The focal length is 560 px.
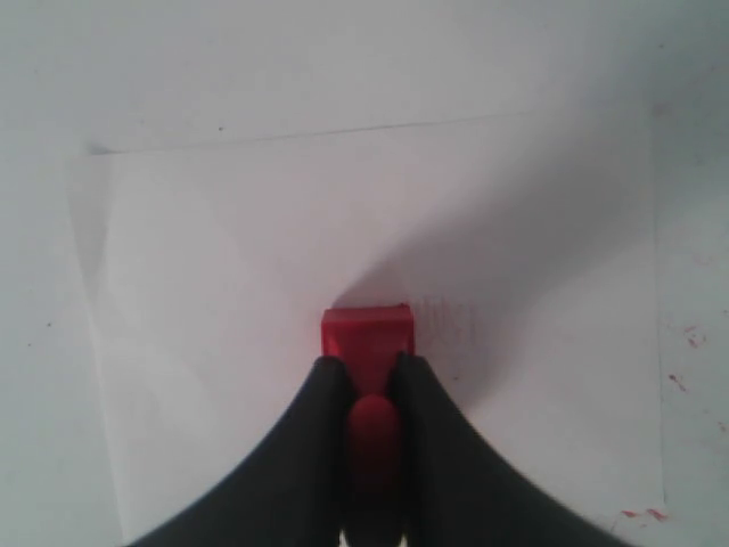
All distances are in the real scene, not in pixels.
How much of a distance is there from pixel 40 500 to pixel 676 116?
0.169 meters

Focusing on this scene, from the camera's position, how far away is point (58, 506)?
13.4 centimetres

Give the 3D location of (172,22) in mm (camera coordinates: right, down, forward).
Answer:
(-40, -48, 119)

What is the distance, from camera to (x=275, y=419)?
0.131m

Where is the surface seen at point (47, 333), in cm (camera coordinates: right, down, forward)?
(-7.1, 1.9, 12.8)

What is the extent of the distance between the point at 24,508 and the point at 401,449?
9.7 centimetres

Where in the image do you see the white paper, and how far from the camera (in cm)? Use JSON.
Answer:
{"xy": [238, 285], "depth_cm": 12.6}

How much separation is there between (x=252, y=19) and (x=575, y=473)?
0.413ft

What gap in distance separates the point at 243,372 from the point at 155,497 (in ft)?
0.122

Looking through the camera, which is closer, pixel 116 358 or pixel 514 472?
pixel 514 472

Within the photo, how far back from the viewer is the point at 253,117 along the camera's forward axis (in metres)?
0.122

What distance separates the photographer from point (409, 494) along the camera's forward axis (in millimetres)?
93

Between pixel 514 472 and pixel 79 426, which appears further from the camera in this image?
pixel 79 426

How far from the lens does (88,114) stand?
0.121m

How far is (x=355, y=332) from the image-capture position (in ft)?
0.392

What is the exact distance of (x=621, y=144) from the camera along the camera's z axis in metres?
0.122

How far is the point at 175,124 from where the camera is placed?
122 millimetres

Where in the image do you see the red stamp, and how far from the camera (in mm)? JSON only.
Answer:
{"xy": [366, 334], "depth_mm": 119}
